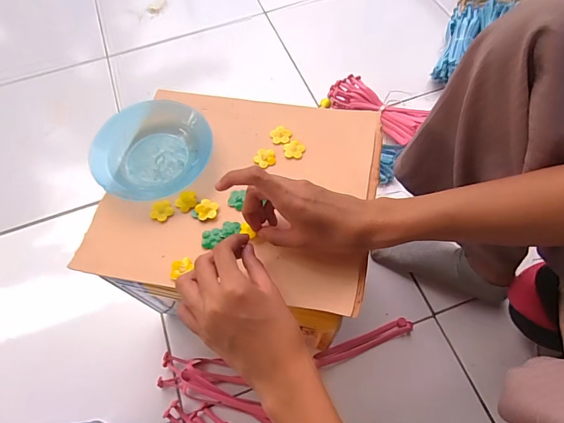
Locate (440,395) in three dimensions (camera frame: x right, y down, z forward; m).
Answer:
(0.219, 0.255, 0.502)

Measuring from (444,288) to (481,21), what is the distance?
55.3cm

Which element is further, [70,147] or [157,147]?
[70,147]

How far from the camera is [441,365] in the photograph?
0.523 metres

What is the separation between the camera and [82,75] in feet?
2.806

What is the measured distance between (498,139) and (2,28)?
1312 mm

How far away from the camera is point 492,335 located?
21.14 inches

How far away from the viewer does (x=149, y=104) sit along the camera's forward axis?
0.411 metres

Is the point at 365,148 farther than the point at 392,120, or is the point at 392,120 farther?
the point at 392,120

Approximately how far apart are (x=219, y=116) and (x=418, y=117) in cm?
41.7

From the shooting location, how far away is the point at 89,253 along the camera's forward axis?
36.1cm

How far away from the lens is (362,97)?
2.293 feet

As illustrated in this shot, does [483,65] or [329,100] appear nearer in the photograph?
[483,65]

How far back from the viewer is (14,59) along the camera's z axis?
3.707 ft

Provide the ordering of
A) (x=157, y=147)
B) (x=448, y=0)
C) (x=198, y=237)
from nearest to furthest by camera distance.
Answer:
(x=198, y=237)
(x=157, y=147)
(x=448, y=0)

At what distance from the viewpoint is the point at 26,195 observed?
86.0cm

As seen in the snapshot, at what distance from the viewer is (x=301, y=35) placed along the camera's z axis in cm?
98.8

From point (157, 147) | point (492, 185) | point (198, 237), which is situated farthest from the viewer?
point (157, 147)

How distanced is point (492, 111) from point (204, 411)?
1.677 feet

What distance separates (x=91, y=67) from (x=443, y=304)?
89.3 cm

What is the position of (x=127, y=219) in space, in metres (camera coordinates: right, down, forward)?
(-0.161, 0.009, 0.379)

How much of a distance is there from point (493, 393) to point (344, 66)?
0.901 meters

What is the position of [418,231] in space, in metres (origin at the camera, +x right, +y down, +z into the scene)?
(0.114, 0.017, 0.307)
